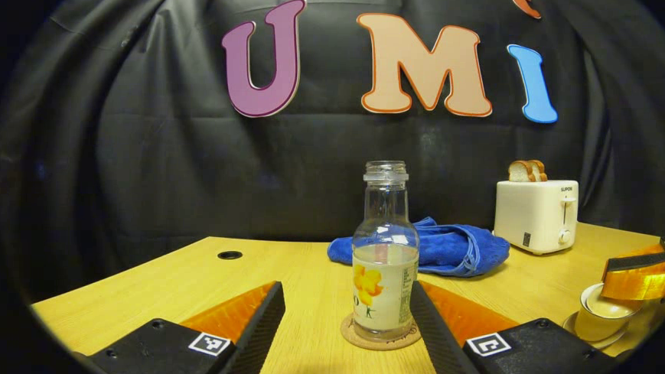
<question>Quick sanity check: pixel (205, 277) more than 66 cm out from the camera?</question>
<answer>No</answer>
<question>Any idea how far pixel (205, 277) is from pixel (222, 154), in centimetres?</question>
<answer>32.5</answer>
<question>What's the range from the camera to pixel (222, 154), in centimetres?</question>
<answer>53.4</answer>
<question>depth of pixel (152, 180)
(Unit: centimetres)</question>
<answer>52.9</answer>
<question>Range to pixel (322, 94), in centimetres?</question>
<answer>50.1</answer>
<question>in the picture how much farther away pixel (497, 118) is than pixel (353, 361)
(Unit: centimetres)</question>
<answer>32.1</answer>
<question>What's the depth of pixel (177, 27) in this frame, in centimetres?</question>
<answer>47.5</answer>
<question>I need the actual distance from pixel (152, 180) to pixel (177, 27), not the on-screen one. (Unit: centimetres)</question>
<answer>52.4</answer>
